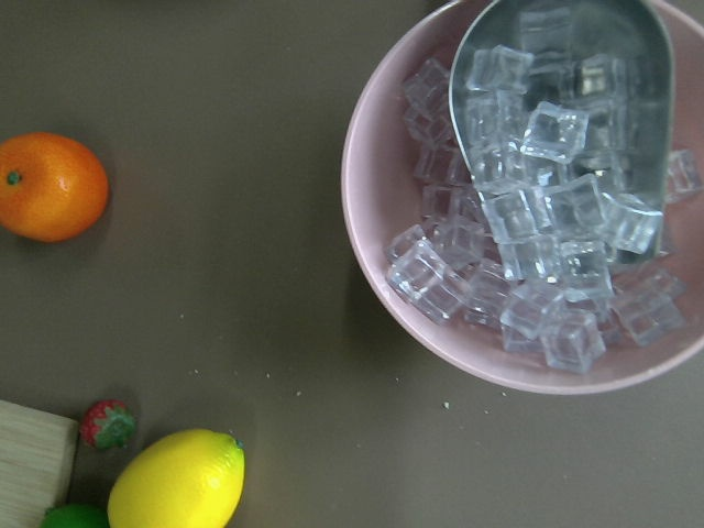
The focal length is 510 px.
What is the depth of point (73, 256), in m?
0.37
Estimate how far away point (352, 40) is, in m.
0.36
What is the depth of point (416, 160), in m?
0.32
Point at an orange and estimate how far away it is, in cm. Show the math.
Pixel: (52, 178)
Endpoints: (54, 134), (54, 241)
Span in pixels = 241 - 134 = 107 px
Actual span ≈ 7.1 cm
Distance from the camera = focal length × actual span / span in pixels = 510 × 7.1 / 107 = 33.8 cm
